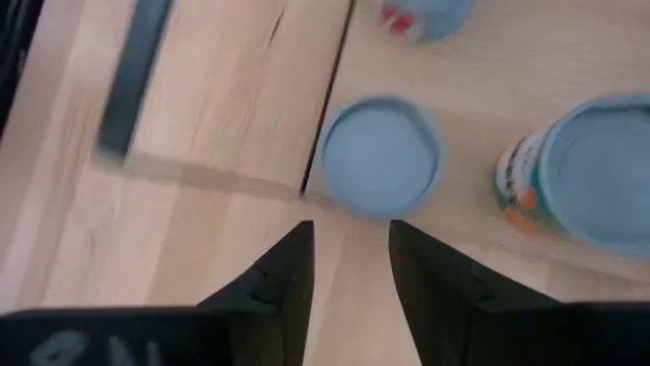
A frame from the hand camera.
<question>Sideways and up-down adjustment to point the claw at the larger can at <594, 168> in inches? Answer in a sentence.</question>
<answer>3.7 in to the right and 0.7 in up should do it.</answer>
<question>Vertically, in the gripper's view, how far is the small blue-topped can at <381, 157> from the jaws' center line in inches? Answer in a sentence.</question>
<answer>You need 0.4 in up.</answer>
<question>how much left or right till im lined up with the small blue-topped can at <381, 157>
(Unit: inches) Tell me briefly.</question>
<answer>0.7 in to the right or so.</answer>
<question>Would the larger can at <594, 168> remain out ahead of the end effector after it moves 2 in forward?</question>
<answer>no</answer>
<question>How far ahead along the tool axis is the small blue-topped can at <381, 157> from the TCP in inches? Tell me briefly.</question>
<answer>2.3 in ahead.</answer>
